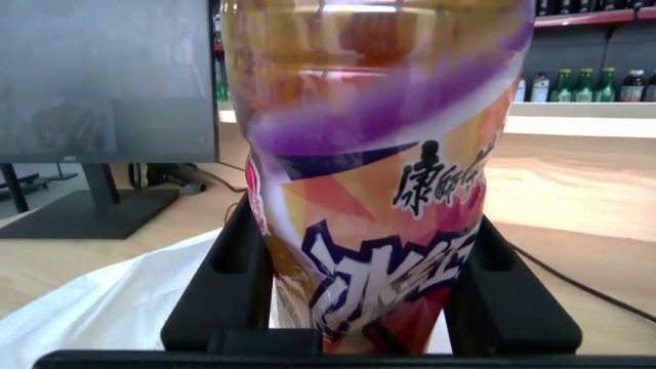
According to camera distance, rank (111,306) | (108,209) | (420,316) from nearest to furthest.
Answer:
(420,316), (111,306), (108,209)

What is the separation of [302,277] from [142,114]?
0.56m

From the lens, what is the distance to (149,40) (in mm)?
521

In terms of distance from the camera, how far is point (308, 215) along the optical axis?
6.9 cm

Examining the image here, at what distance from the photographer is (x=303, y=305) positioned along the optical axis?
87 mm

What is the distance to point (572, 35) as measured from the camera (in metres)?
1.58

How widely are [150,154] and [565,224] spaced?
0.65m

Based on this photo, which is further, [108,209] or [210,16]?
[108,209]

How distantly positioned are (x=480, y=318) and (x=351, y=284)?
0.03 metres

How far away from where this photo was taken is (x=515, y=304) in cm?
7.1

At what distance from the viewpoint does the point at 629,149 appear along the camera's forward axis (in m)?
0.43

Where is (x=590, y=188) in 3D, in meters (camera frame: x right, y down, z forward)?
(0.369, 0.004, 0.466)

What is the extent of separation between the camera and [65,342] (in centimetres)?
24.5

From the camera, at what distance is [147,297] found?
0.993 feet

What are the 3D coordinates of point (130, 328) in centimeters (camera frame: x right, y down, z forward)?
(-17.1, 12.5, 29.1)

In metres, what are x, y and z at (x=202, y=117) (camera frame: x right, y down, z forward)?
(-0.196, -0.107, 0.527)

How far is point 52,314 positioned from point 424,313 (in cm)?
28.6

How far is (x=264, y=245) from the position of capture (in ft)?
0.29

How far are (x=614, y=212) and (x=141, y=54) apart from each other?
73.6cm

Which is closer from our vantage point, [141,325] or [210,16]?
[141,325]

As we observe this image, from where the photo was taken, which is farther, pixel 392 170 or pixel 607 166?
pixel 607 166

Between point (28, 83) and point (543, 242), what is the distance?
833mm

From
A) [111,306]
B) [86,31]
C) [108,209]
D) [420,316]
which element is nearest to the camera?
[420,316]
